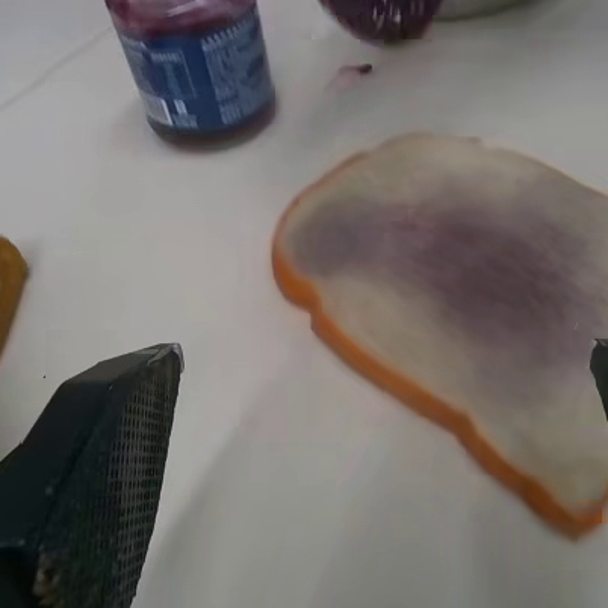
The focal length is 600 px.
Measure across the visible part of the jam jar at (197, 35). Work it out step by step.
Real size ≈ 5.2 cm
Opposite edges: (124, 50), (259, 24)
Size in the image = √((259 - 124)² + (50 - 24)²) = 137 px
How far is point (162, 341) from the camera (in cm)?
19.2
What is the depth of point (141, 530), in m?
0.078
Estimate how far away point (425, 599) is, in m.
0.136
